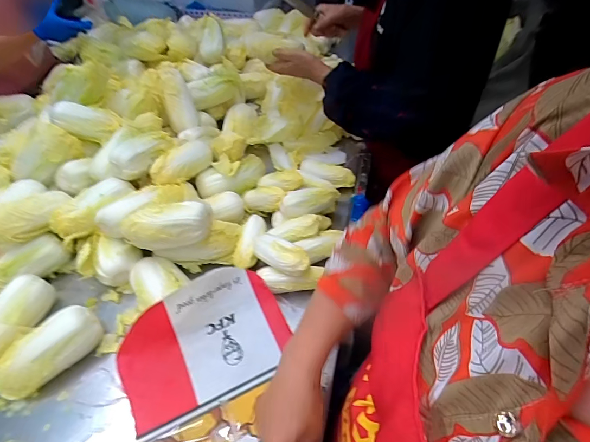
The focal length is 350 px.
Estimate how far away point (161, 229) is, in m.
0.559
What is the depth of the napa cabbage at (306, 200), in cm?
65.7
